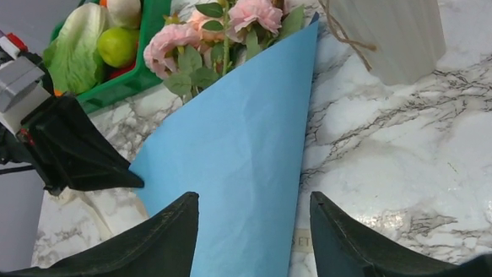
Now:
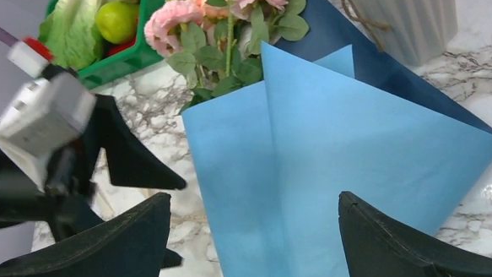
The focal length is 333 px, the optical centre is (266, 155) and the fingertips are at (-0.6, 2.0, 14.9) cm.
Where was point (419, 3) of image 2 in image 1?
[405, 24]
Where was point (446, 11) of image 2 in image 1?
[432, 31]
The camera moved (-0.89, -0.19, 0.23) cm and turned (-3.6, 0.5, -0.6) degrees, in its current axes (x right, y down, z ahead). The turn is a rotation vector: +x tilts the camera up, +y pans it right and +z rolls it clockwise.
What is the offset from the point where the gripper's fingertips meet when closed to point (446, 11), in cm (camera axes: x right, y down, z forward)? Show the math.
Match in image 1: (432, 31)
Lens distortion: small
Without the rotation = (432, 31) rotated by (3.6, -0.5, 0.6) degrees = (434, 9)
Disparity in x = 434 - 446 = -12 px
Pixels from centre = 434 - 266 = 168 px
Depth = (focal length * move right - pixels from centre * move ahead) / disparity = (333 * (-0.89) - 168 * 0.23) / (-12) = (-296.37 - 38.64) / (-12) = -335.01 / (-12) = 27.9 cm
Right of the camera: about 15.3 cm
Down from the camera: about -12.3 cm
From the fingertips = (right, down, depth) - fingertips = (15.3, -12.3, 27.9) - (-0.6, 2.0, 14.9) = (15.9, -14.3, 13.0) cm
If I closed now, would that point be between the fingertips? no
